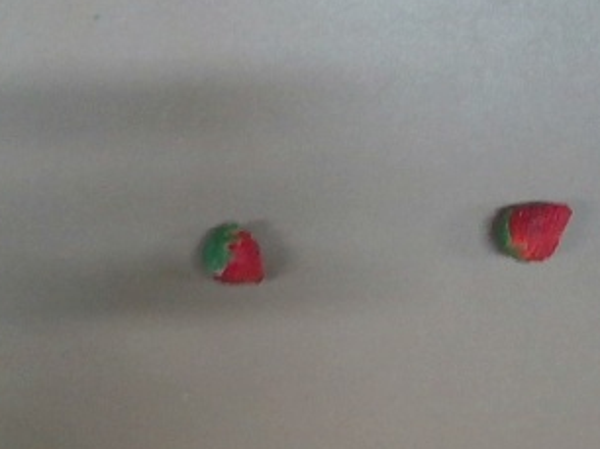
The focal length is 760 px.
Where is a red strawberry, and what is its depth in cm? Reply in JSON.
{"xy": [230, 249], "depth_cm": 40.2}
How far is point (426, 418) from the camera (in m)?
0.451
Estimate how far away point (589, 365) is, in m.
0.441
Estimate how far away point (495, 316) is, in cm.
43.3
